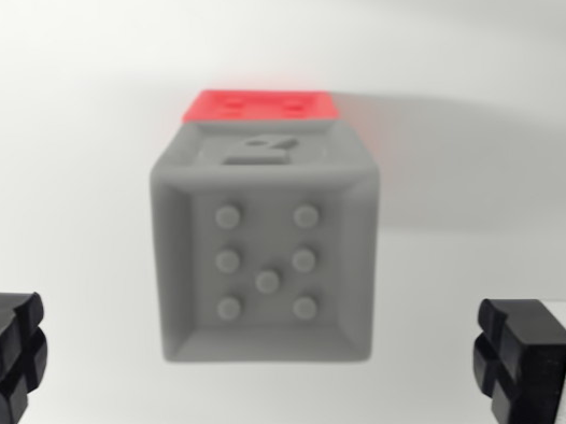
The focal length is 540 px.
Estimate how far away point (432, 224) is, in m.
0.247
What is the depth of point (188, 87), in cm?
22.9
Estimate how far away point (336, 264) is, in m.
0.138
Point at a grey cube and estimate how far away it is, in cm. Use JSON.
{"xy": [265, 206], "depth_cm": 13.3}
